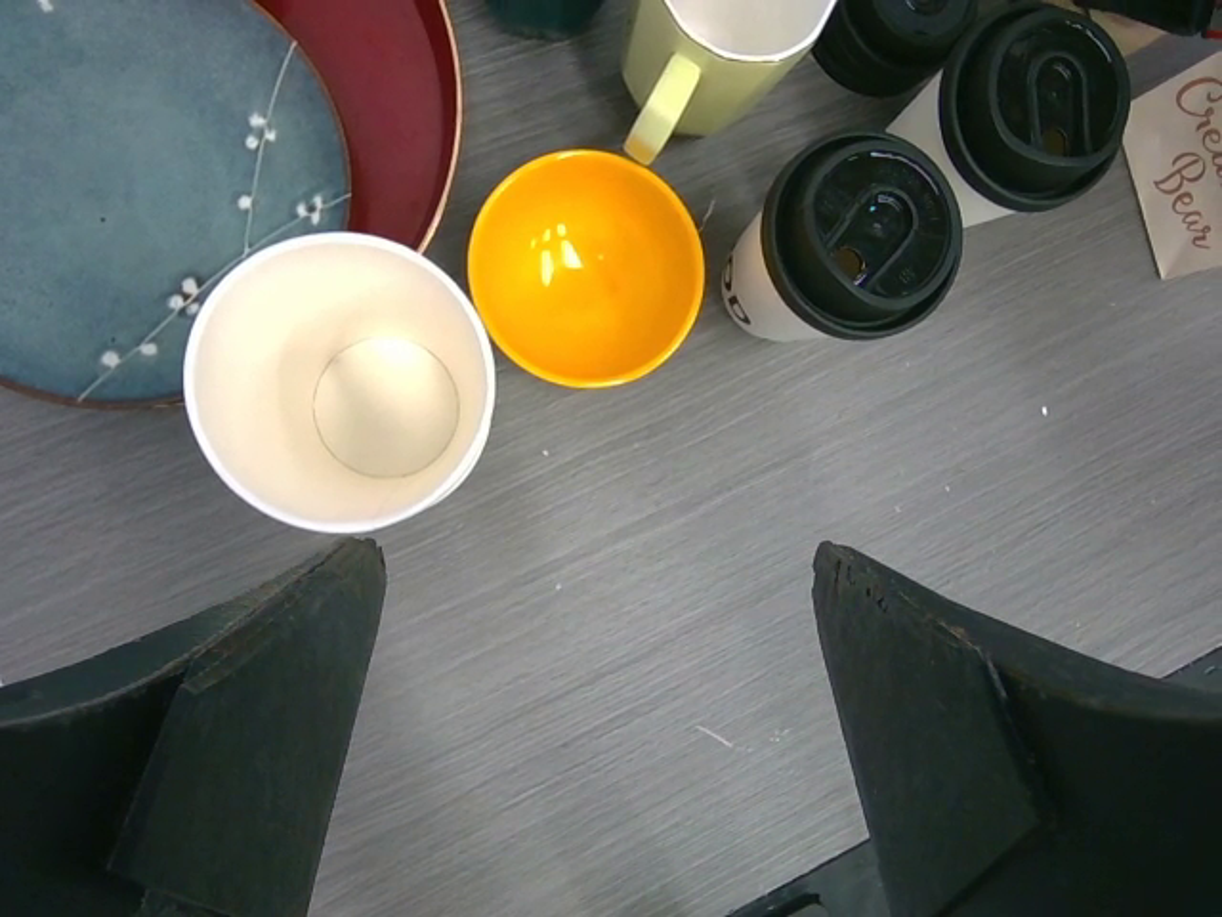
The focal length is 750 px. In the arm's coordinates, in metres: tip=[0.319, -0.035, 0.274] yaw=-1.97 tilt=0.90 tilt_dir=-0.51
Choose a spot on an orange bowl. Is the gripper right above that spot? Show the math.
Orange bowl: at (587, 256)
Going straight down, the gripper lands at: (531, 504)
Offset right in the image: about 0.028 m
Offset up in the image: about 0.130 m
Image right, in the arm's axes = (cos(yaw), sin(yaw)) = (cos(-1.97), sin(-1.97)) = (-0.389, -0.921)
Image up, in the arm's axes = (-sin(yaw), cos(yaw)) = (0.921, -0.389)
Move = offset right * image right + offset up * image up = 0.028 * (-0.389, -0.921) + 0.130 * (0.921, -0.389) = (0.109, -0.076) m
Goal = tip + move = (0.319, -0.035) + (0.109, -0.076) = (0.428, -0.111) m
Length of the move = sqrt(0.109^2 + (-0.076)^2) = 0.133 m
Lined up (within 0.02 m)? 0.133 >= 0.02, so no
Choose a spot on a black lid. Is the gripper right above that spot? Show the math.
Black lid: at (863, 230)
Going straight down, the gripper lands at: (531, 504)
Offset right in the image: about 0.131 m
Offset up in the image: about 0.117 m
Image right, in the arm's axes = (cos(yaw), sin(yaw)) = (cos(-1.97), sin(-1.97)) = (-0.389, -0.921)
Image up, in the arm's axes = (-sin(yaw), cos(yaw)) = (0.921, -0.389)
Move = offset right * image right + offset up * image up = 0.131 * (-0.389, -0.921) + 0.117 * (0.921, -0.389) = (0.057, -0.166) m
Goal = tip + move = (0.319, -0.035) + (0.057, -0.166) = (0.376, -0.201) m
Length of the move = sqrt(0.057^2 + (-0.166)^2) = 0.176 m
Lined up (within 0.02 m)? 0.176 >= 0.02, so no
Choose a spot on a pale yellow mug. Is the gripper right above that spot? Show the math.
Pale yellow mug: at (701, 58)
Going straight down, the gripper lands at: (531, 504)
Offset right in the image: about 0.065 m
Offset up in the image: about 0.190 m
Image right, in the arm's axes = (cos(yaw), sin(yaw)) = (cos(-1.97), sin(-1.97)) = (-0.389, -0.921)
Image up, in the arm's axes = (-sin(yaw), cos(yaw)) = (0.921, -0.389)
Move = offset right * image right + offset up * image up = 0.065 * (-0.389, -0.921) + 0.190 * (0.921, -0.389) = (0.150, -0.134) m
Goal = tip + move = (0.319, -0.035) + (0.150, -0.134) = (0.469, -0.169) m
Length of the move = sqrt(0.150^2 + (-0.134)^2) = 0.201 m
Lined up (within 0.02 m)? 0.201 >= 0.02, so no
